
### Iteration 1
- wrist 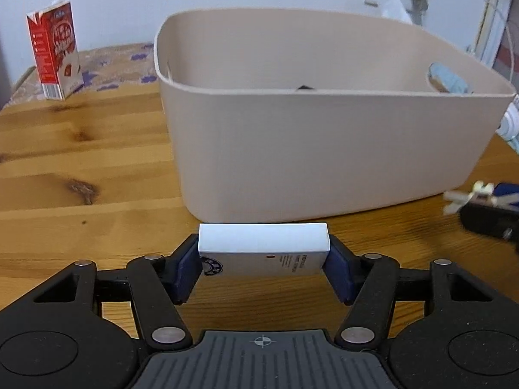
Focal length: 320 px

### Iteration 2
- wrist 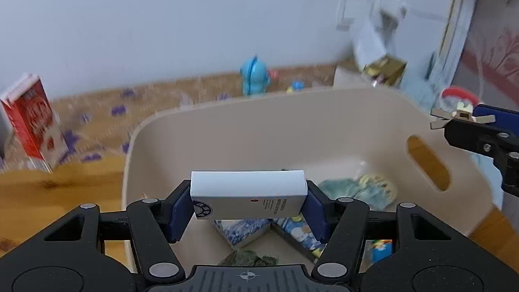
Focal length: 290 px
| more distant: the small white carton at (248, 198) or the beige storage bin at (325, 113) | The beige storage bin |
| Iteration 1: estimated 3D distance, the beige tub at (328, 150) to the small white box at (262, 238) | 2.9 inches |
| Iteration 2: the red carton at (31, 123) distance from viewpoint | 11.4 inches |
